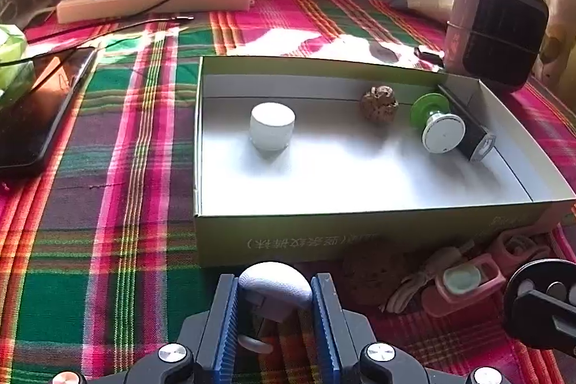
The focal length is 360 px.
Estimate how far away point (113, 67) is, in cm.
27.7
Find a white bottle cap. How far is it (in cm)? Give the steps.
Position in the image: (273, 120)
Opposite edges: (249, 123), (292, 129)
Size in the image = √((292 - 249)² + (129 - 123)²) = 43 px
Actual size ≈ 2.6 cm
Depth = focal length · actual size / size in the image = 360 · 2.6 / 43 = 21.8 cm
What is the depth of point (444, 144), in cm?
23.1
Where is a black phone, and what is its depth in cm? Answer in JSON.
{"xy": [13, 144], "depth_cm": 19.1}
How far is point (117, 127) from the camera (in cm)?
22.3
